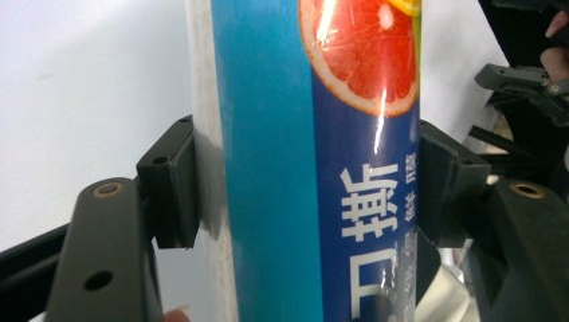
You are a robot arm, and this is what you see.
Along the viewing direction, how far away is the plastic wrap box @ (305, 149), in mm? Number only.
65
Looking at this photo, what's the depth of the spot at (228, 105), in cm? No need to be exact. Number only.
7
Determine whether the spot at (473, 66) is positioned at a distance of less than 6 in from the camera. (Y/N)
N.
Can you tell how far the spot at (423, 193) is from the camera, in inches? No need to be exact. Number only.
4
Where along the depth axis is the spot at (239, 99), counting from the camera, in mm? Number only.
67
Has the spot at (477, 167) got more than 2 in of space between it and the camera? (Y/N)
Y.
